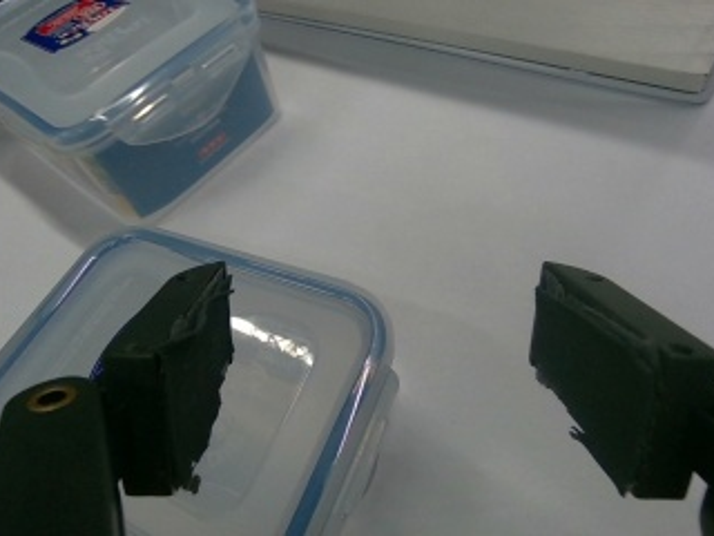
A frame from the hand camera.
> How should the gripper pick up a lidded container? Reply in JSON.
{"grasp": "opposite sides of the body", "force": "gentle but firm", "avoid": "pulling on the lid's clips", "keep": "level while lifting"}
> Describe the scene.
Two clear plastic containers with lids and blue edging sit on a white surface, one at the upper left and the other at the lower left. The dark, rough-edged fingers of a gripper reach in from both sides, wide open. Part of a pale, flat object with a clear edge shows at the top right.
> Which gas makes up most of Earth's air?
Nitrogen
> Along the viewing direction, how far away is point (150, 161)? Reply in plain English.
About 23.8 centimeters from the camera.
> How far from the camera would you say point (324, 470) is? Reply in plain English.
Its depth is about 11.9 centimeters.
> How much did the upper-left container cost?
I can't tell its price from the photo.
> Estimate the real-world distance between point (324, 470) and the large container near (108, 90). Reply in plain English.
That's roughly 19.4 centimeters.
